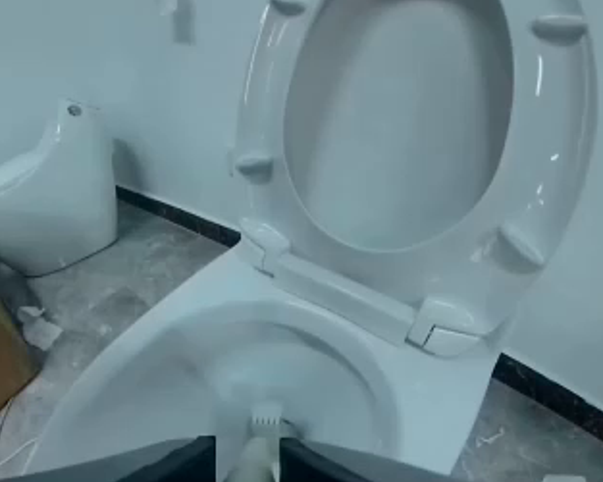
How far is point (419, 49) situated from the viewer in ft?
0.93

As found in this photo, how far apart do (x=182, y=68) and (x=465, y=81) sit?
2.861ft

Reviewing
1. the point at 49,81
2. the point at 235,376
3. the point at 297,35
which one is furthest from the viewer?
the point at 49,81

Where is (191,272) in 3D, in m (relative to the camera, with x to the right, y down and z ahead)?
(-0.401, 0.110, 1.010)

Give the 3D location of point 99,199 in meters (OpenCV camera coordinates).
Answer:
(-0.787, -0.194, 0.995)

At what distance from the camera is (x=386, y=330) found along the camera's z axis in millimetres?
309

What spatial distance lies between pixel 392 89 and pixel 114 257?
3.871 ft

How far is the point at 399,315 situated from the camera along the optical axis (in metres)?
0.30

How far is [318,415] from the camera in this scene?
0.40 m

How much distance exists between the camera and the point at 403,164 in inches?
12.85

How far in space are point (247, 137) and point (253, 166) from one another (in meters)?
0.04

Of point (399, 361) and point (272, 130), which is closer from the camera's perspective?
point (399, 361)

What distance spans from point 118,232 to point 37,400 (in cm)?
87.5

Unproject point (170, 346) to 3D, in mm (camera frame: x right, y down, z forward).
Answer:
(-156, 123, 308)

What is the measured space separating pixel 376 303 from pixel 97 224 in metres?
1.17

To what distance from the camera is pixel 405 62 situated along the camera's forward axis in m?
0.29

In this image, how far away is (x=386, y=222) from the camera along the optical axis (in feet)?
1.13

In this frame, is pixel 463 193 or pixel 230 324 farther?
pixel 230 324

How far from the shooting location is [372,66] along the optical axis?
12.27 inches

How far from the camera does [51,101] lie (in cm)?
118.9

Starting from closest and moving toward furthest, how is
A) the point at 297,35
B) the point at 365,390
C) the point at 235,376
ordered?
the point at 297,35 < the point at 365,390 < the point at 235,376

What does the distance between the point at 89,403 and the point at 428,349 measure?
0.36 meters
